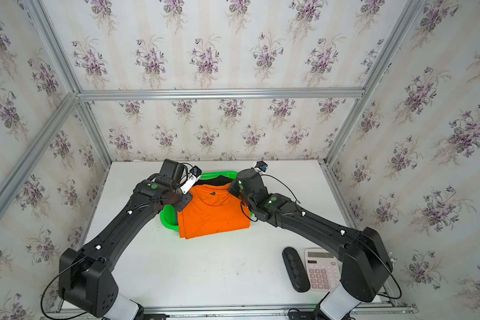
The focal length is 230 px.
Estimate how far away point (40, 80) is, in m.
0.780
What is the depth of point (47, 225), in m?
0.819
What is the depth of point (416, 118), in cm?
77.4
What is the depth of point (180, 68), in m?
0.919
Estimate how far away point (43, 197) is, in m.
0.804
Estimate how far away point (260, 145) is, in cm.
121.5
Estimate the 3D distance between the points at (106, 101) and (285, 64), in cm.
77.2
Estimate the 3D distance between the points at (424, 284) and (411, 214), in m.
0.225
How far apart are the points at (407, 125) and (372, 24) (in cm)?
36.9
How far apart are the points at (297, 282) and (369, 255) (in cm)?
37.5
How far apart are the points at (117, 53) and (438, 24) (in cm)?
105.3
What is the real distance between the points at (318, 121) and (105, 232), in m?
1.038
